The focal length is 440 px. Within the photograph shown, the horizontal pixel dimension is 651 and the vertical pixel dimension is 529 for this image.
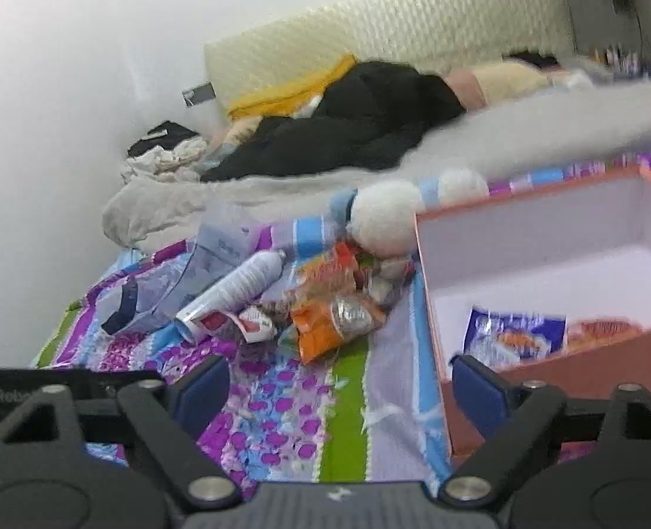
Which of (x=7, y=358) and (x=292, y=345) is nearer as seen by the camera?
(x=292, y=345)

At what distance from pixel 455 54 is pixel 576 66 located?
65.3cm

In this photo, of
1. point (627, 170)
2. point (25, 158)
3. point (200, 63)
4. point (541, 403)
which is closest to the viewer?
point (541, 403)

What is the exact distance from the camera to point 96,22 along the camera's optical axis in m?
1.78

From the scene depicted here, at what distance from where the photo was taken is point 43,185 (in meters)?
1.40

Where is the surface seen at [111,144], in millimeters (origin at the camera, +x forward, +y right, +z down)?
(1861, -1026, -565)

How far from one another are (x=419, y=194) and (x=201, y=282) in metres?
0.37

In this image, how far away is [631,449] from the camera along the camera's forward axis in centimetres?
5.6

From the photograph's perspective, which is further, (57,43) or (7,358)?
(57,43)

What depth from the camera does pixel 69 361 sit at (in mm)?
706

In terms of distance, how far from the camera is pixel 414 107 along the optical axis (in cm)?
105.1

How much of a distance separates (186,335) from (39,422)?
0.62 m

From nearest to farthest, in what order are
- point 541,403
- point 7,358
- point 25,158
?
point 541,403
point 7,358
point 25,158

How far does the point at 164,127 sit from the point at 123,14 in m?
0.72

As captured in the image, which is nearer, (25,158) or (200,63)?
(25,158)

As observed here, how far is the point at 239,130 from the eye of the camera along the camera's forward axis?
52.70 inches

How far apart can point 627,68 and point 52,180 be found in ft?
8.59

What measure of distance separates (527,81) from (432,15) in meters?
0.85

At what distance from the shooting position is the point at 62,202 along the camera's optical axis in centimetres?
149.6

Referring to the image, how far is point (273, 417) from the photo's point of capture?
1.543 ft

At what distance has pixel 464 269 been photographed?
0.58 m

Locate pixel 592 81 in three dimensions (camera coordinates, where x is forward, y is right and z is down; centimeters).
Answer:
(111.5, 84.1, -58.2)

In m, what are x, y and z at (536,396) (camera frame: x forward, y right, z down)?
(0.083, 0.045, 0.029)
